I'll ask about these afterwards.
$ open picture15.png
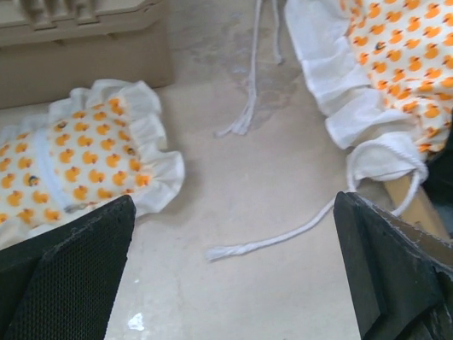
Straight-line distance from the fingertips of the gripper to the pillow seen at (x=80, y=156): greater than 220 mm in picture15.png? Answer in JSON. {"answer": true}
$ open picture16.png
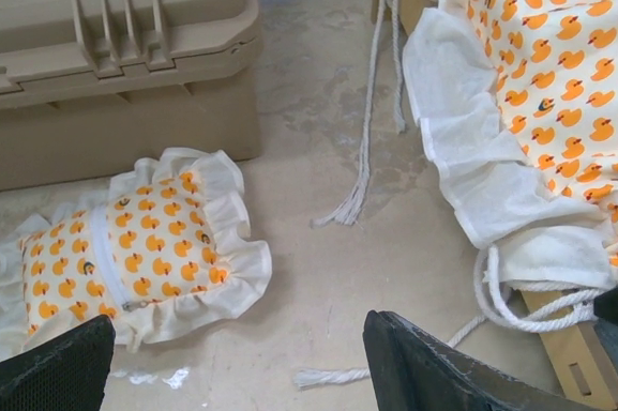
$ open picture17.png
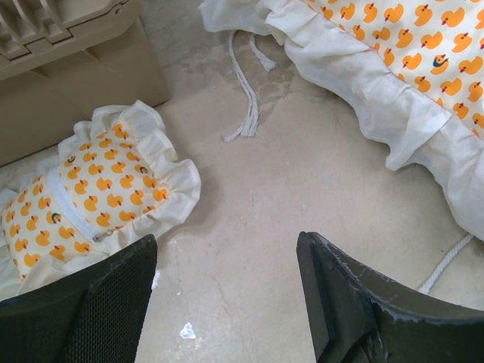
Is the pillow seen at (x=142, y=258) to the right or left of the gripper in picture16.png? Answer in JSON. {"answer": "left"}
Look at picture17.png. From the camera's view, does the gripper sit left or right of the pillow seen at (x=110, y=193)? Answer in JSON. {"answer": "right"}
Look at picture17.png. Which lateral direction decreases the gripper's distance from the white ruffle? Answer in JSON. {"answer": "left"}
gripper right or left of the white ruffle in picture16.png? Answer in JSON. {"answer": "right"}
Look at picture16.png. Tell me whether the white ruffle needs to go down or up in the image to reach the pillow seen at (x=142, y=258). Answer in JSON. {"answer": "up"}
